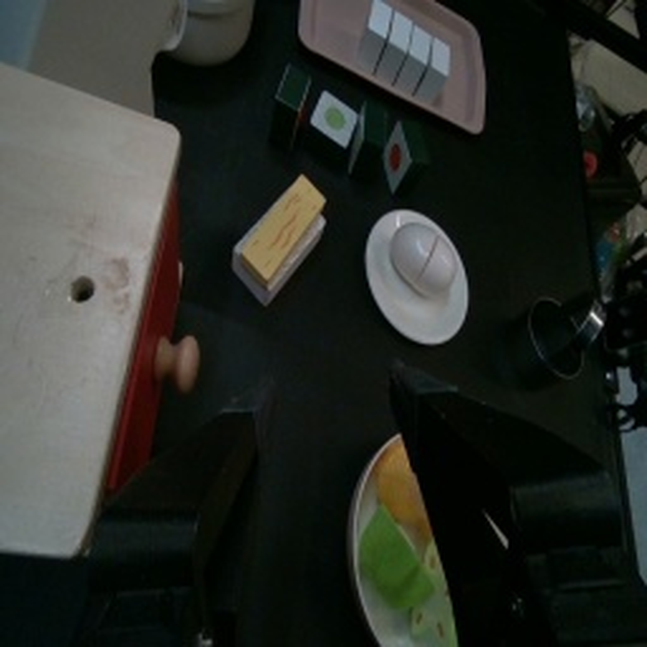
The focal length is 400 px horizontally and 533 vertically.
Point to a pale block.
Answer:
(286, 236)

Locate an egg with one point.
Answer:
[418, 276]

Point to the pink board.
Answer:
(342, 39)

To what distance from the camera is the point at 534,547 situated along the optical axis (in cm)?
7.2

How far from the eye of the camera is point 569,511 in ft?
0.236

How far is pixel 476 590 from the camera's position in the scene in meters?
0.100

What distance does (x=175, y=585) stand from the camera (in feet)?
0.225

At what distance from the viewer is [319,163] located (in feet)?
1.402

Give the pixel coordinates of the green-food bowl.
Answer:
(405, 564)

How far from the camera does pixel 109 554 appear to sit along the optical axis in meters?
0.068

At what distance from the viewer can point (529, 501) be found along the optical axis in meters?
0.072

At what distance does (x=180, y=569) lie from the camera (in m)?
0.068
